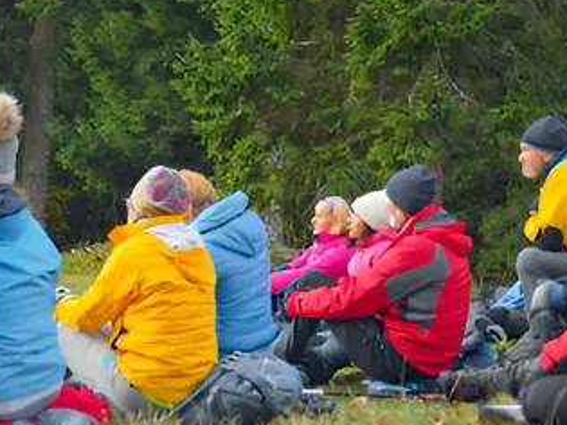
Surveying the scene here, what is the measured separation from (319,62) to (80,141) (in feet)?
32.3

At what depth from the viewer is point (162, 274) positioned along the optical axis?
19.8 ft

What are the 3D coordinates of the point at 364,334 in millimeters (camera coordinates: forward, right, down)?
(7575, 469, 705)

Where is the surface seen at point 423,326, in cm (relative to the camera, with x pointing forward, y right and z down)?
(747, 80, 65)

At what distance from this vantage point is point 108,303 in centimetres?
612

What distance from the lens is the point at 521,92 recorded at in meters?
17.1

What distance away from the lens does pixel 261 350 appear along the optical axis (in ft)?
23.3

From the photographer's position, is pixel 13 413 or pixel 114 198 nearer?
pixel 13 413

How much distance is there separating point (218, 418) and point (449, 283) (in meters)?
1.90

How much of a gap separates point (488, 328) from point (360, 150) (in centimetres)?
1004

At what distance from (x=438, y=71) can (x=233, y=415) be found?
11.3 metres

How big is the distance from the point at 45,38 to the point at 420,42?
46.6ft

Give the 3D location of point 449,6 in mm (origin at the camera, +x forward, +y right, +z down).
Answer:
(16707, 2093, -2608)

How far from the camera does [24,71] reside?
95.7ft

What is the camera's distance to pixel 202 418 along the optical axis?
6.02 metres

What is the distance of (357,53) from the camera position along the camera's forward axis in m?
16.4

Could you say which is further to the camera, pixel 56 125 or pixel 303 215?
pixel 56 125

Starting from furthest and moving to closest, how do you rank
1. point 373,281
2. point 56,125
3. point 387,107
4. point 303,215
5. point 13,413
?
point 56,125, point 303,215, point 387,107, point 373,281, point 13,413

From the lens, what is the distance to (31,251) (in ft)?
18.0

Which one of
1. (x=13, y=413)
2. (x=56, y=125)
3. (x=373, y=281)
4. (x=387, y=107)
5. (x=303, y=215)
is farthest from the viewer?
(x=56, y=125)

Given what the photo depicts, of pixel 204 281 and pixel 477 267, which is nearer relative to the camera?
pixel 204 281

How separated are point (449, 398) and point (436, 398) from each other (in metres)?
0.11

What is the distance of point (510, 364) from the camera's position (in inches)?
294
